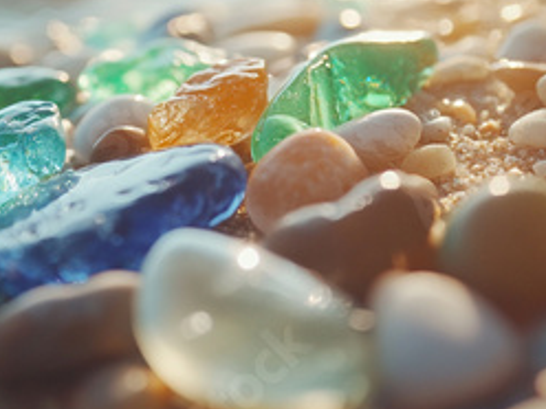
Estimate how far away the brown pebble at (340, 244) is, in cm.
17.3
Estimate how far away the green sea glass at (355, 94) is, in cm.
22.3
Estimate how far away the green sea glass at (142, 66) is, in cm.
25.8
